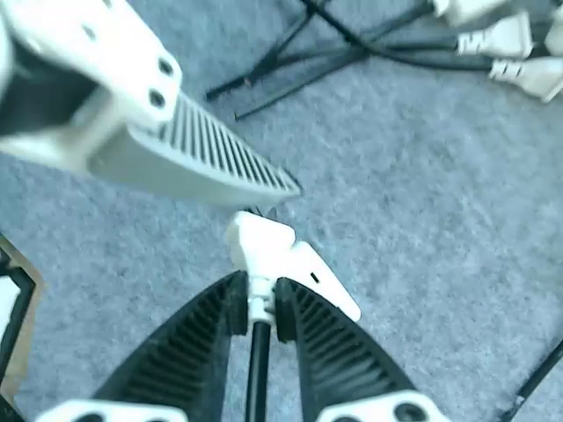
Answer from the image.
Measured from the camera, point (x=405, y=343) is 21.7 centimetres away.
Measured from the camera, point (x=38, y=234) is 20.7 centimetres away.
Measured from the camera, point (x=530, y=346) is 22.1 centimetres away.
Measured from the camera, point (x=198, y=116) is 11.2 centimetres away.
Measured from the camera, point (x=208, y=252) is 21.2 centimetres away.
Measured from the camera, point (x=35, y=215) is 20.7 centimetres away.
